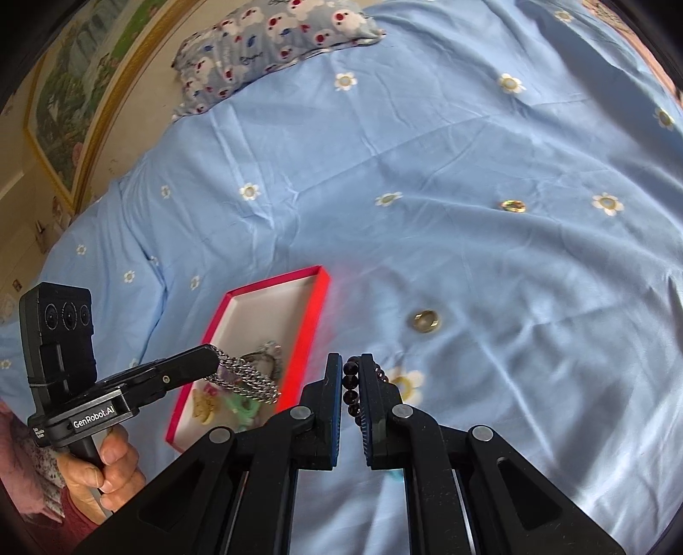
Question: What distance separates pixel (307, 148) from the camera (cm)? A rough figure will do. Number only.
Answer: 49

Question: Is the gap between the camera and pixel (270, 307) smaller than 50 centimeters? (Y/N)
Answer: Y.

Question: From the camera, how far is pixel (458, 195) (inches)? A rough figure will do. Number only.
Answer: 13

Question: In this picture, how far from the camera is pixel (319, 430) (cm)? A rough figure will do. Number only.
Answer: 7

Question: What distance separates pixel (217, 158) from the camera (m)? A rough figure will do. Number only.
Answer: 0.52

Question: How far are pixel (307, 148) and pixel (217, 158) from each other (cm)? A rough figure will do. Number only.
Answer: 24

